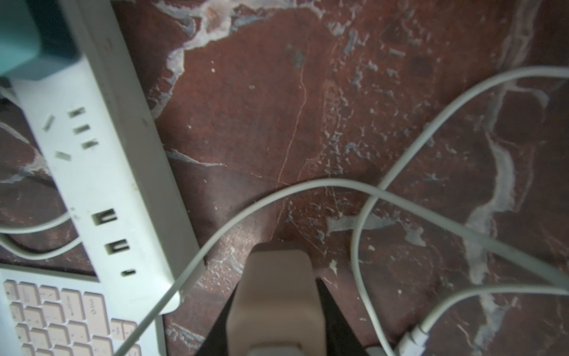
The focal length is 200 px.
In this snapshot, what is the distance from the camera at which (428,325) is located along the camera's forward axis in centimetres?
10.3

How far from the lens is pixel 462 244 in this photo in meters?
0.098

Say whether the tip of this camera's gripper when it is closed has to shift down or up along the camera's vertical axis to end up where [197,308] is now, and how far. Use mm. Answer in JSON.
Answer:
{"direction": "down", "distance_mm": 28}

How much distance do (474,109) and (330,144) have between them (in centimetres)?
6.2

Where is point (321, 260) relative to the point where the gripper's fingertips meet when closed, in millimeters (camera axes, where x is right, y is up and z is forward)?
(22, 7, 14)

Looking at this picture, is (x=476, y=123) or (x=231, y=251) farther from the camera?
(x=231, y=251)

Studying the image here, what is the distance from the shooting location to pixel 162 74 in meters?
0.101

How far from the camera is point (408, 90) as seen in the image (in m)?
0.089

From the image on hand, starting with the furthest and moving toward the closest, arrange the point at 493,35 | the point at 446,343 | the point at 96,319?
the point at 96,319
the point at 446,343
the point at 493,35

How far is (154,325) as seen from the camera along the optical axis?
12.5 centimetres

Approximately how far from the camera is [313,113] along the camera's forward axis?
9.6 centimetres

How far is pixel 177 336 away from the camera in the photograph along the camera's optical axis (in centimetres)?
13.3

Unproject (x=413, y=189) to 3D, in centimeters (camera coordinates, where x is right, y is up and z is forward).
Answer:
(6.5, -0.6, 9.6)

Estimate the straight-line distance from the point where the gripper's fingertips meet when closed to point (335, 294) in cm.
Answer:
3.7

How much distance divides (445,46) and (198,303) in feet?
0.587

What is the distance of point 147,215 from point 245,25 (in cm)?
9.3

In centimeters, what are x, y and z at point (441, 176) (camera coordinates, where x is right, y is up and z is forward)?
(7.6, -0.1, 9.4)

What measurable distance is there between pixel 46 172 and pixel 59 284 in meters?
0.069

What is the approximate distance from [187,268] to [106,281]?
39mm

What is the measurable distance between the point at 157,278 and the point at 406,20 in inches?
6.07

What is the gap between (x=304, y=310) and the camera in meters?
0.059

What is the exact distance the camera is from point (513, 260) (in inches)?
3.80

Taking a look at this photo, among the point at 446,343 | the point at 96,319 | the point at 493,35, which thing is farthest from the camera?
the point at 96,319

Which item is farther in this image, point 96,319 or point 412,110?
point 96,319

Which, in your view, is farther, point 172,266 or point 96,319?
point 96,319

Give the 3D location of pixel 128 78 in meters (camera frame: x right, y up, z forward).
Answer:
(-0.073, 0.044, 0.097)

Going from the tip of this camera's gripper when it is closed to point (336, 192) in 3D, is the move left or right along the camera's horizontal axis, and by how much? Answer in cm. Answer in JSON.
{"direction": "right", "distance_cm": 2.8}
